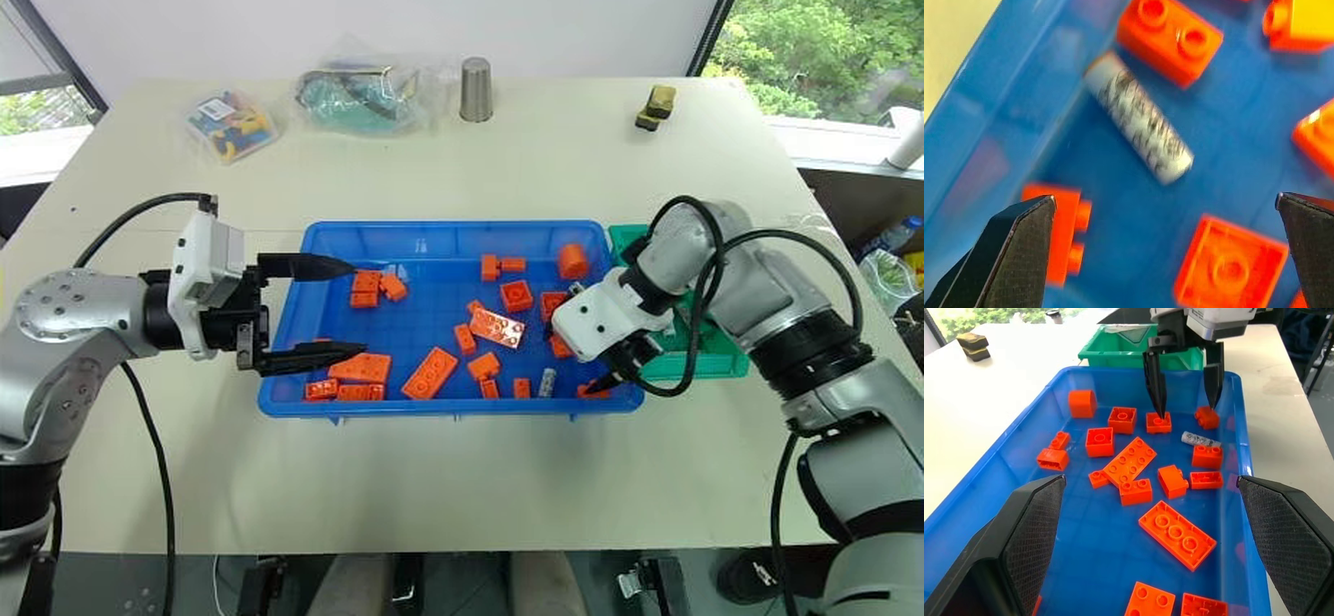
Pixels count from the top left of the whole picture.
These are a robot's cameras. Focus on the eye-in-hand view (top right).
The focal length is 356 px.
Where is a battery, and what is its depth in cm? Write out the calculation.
Position in the image: (1138, 117)
Endpoints: (1093, 62), (1182, 175)
Span in pixels = √((1182 − 1093)² + (175 − 62)²) = 144 px
Real span ≈ 5.0 cm
Distance = focal length × real span ÷ span in pixels = 356 × 5.0 ÷ 144 = 12.4 cm
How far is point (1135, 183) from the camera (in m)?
0.131
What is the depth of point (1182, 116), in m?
0.132
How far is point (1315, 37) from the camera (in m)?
0.125
